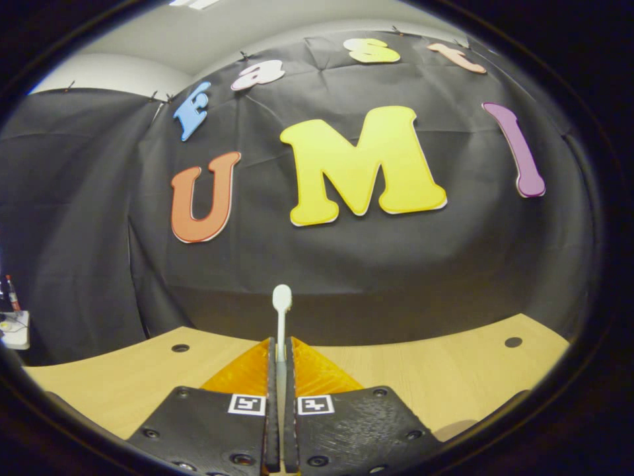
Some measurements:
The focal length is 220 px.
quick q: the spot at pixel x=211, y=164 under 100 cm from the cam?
yes
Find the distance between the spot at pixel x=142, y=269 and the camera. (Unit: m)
0.694 m
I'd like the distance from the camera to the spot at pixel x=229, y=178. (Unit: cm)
56.6 cm
